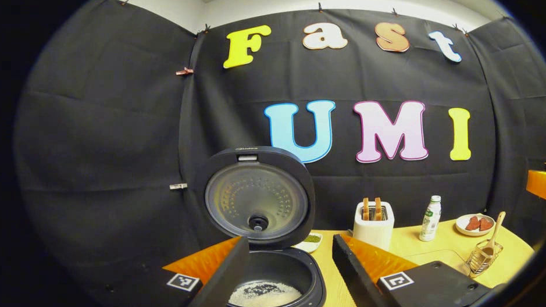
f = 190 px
What's the distance to pixel (156, 40) from the camera position, in cm? Roughly is fine. Number only.
71
What depth would a depth sensor at the camera report for pixel (363, 91), in cm? Roughly is fine. Number only.
75
With pixel (224, 213) as zero, what's the depth of pixel (334, 216), in cm? Roughly is fine. Number only.
41
What's the range from the camera to pixel (318, 69), in cm? Roughly is fine. Number only.
80
How far back from the lens is pixel (372, 24), in cm? Roughly is fine. Number only.
68
Depth estimate for pixel (164, 163), please. I need it in cm. Roughly is fine. Number only.
86
